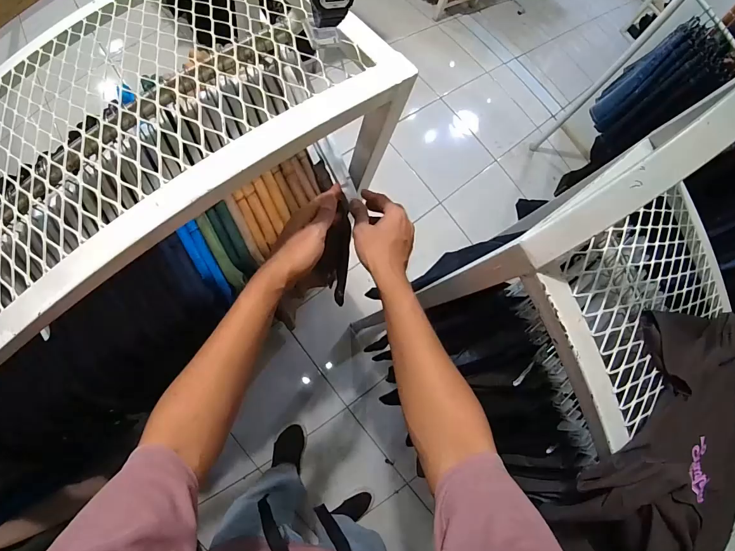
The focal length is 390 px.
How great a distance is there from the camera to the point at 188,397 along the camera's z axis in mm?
342

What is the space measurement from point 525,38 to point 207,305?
2378mm

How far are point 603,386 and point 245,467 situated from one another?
4.044 ft

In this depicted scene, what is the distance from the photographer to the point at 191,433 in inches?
12.98

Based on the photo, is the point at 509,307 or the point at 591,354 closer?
the point at 591,354

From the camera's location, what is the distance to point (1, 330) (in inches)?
10.12

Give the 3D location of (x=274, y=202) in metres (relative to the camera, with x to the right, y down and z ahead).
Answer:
(-0.138, -0.109, 0.566)

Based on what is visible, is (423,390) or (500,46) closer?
(423,390)

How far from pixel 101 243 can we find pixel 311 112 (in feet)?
0.790

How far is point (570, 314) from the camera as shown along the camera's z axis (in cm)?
36.8

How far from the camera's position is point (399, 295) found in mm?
455

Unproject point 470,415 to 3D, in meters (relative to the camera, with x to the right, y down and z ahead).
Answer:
(0.110, 0.143, 0.378)

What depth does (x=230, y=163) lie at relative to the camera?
0.333 m

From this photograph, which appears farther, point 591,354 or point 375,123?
point 375,123

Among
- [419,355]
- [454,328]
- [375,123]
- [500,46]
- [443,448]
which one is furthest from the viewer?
[500,46]

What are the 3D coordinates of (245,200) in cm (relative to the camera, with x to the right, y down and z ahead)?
(-18.1, -11.3, 55.5)

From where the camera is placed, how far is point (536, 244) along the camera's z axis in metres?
0.356

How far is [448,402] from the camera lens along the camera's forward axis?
0.384 meters

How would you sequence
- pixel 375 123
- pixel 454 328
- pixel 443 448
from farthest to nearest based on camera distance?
pixel 454 328
pixel 375 123
pixel 443 448

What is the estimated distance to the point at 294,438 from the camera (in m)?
1.261

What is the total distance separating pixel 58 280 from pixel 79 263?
2.9 cm

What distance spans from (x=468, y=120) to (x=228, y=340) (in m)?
5.268

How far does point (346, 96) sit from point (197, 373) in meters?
0.321
